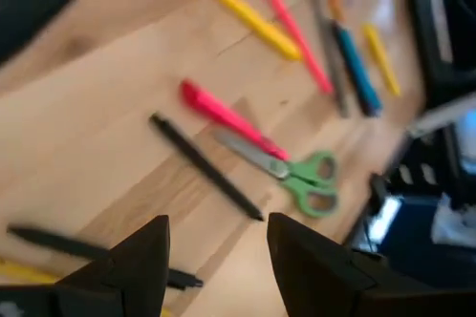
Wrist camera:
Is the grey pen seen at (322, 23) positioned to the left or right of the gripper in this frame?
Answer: right
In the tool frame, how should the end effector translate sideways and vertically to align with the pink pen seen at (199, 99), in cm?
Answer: 0.7 to the left, 2.9 up
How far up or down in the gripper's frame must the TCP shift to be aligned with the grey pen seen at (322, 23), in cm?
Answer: 9.9 up
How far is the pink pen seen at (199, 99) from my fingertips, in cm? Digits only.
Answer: 14.8
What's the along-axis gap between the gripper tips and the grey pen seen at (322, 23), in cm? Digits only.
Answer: 29.9
